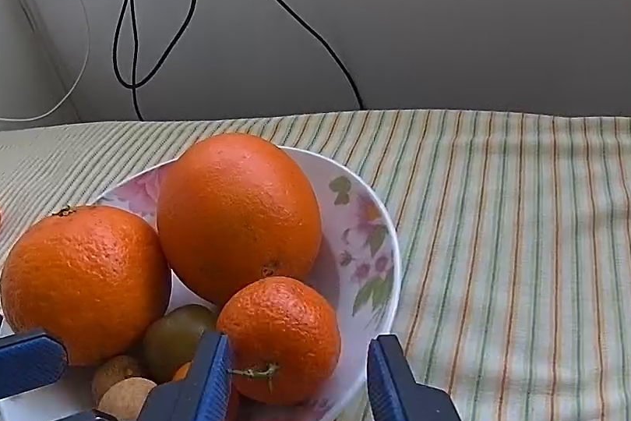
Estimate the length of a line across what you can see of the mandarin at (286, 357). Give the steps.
Actual size ~ 3.9 cm
Opposite edges: (263, 278), (301, 405)
Size in pixels = sqrt((301 - 263)**2 + (405 - 278)**2) = 133 px
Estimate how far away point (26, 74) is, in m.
0.544
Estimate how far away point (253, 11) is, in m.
0.415
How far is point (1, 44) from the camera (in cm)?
50.0
